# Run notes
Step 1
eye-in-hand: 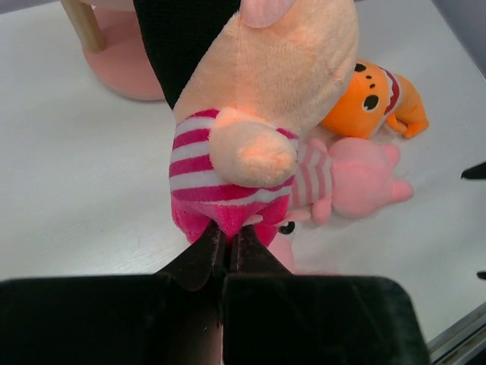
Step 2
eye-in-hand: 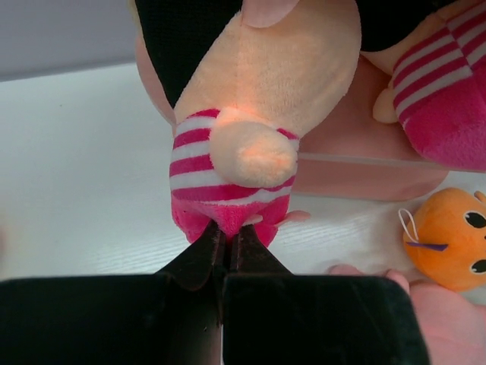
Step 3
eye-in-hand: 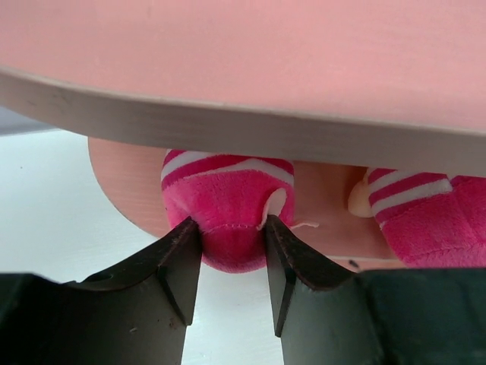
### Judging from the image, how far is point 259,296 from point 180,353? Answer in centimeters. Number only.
28.3

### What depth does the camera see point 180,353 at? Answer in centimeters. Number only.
10.2

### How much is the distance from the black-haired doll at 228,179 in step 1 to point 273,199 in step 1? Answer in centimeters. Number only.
2.4

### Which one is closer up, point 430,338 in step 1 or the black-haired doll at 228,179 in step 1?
black-haired doll at 228,179 in step 1

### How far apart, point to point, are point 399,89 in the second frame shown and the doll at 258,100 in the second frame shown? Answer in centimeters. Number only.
12.4

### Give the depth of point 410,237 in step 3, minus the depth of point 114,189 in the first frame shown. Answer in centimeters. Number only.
-24.9

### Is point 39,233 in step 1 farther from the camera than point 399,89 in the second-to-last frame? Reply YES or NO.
YES.

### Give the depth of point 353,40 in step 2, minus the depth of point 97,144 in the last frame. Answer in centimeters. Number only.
-8.9

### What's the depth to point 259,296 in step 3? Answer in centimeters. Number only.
37.1

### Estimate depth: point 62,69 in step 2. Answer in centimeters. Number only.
43.1

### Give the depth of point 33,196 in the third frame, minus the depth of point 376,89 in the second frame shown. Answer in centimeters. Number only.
14.8

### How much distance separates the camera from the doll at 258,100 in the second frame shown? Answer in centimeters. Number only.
11.7

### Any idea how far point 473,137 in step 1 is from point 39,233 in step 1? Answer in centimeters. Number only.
70.0

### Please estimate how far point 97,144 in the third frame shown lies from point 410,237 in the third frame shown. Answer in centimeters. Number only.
20.6

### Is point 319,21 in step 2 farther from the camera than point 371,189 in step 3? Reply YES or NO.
NO.

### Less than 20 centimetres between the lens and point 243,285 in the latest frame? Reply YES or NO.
NO.

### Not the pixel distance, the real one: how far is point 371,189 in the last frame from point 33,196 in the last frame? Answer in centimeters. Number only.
40.5

